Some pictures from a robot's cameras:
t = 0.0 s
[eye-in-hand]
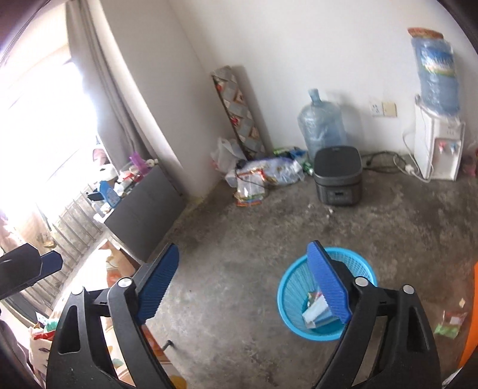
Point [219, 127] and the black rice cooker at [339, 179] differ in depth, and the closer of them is the black rice cooker at [339, 179].
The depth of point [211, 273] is 800 millimetres.
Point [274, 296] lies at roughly 611 millimetres from the camera.
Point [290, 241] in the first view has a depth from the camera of 774 millimetres.
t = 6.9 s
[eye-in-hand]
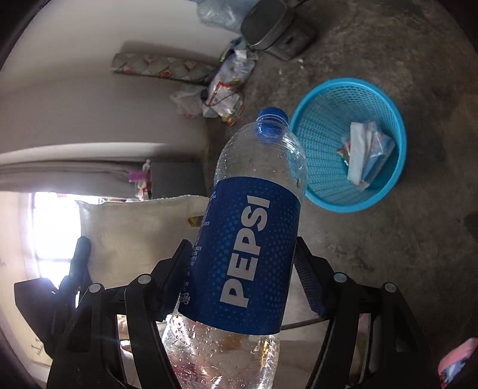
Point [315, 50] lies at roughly 481 millimetres from the camera.
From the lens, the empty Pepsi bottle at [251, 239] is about 86 millimetres away.
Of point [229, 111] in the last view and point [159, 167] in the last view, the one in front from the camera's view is point [229, 111] in the last view.
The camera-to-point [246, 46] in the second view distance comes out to 720 millimetres.
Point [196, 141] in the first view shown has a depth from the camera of 1245 millimetres.
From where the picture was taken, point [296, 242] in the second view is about 107 millimetres away.
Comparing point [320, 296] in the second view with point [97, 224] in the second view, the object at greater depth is point [97, 224] in the second view.
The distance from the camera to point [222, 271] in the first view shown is 792 millimetres.
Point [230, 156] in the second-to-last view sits 1319 millimetres from the camera.
